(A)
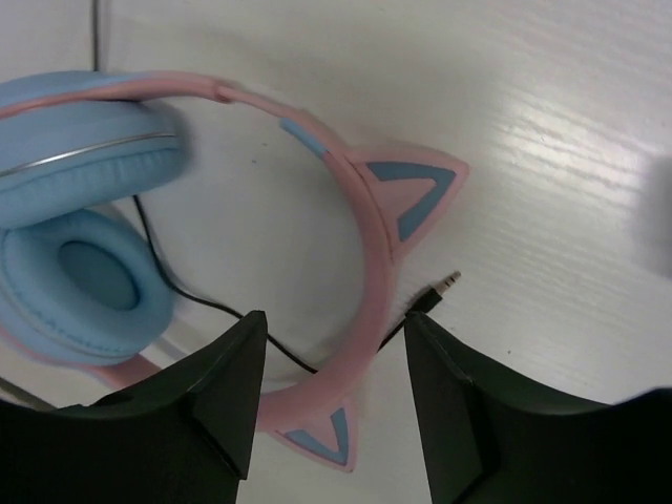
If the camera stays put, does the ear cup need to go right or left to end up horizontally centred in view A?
Right.
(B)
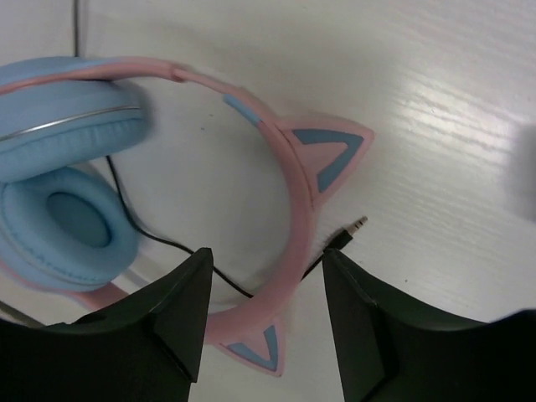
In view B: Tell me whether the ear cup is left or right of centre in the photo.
Left.
